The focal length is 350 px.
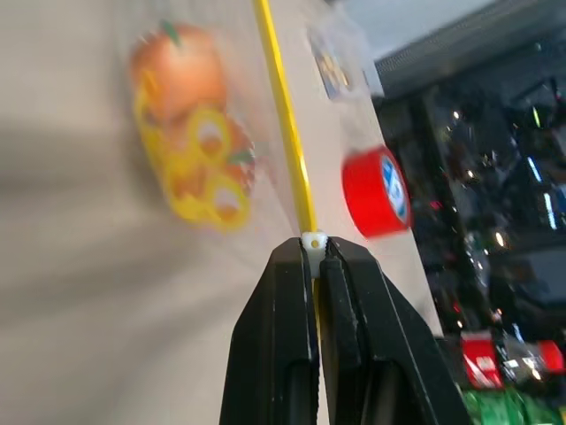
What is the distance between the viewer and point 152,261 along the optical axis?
0.161 m

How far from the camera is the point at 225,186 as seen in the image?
166 millimetres

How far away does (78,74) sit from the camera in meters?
0.156

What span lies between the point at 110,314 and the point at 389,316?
0.117 metres

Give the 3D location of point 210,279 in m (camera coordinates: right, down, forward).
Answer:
(-0.037, 0.035, 0.186)

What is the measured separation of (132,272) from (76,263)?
0.077ft

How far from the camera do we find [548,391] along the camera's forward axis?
36.5cm

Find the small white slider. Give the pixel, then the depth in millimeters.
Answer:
(313,240), 92 millimeters

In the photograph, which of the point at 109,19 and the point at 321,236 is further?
the point at 109,19

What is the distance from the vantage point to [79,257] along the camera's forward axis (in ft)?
0.444

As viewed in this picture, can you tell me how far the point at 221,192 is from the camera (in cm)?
16.6

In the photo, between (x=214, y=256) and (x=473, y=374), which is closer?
(x=214, y=256)

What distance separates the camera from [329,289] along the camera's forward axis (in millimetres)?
72

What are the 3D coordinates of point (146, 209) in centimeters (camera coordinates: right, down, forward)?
(-6.3, -0.2, 16.5)

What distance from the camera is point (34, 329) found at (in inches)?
4.61

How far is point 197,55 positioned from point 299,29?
0.982 ft

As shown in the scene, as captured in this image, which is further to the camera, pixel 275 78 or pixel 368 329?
pixel 275 78

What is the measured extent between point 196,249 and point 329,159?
0.783ft
